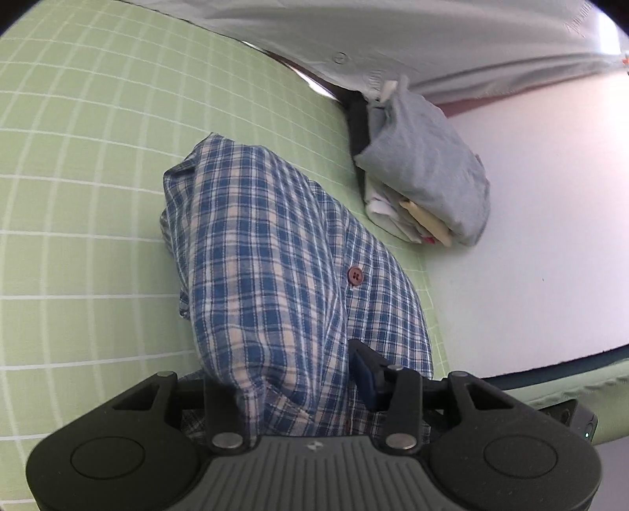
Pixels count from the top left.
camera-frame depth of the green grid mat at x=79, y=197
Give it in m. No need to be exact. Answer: The depth is 0.16 m.
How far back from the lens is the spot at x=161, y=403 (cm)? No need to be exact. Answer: About 7 cm from the camera.
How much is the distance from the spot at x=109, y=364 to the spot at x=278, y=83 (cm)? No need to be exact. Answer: I get 50 cm.
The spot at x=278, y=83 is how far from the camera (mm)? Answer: 429 mm.
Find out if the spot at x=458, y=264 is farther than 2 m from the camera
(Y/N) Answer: N
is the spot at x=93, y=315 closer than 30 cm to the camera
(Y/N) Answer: Y
